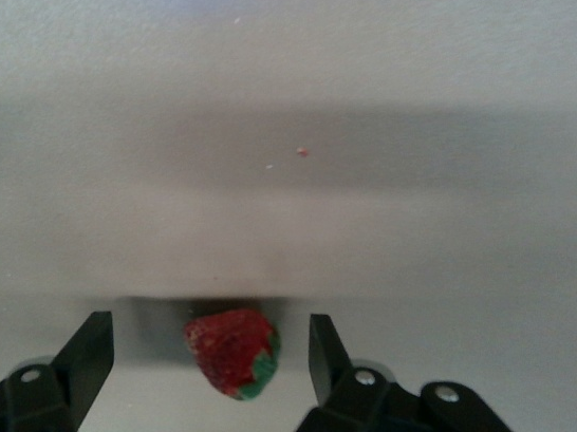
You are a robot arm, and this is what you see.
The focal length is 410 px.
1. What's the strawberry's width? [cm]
3.1 centimetres.
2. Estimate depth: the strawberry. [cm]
14.6 centimetres.
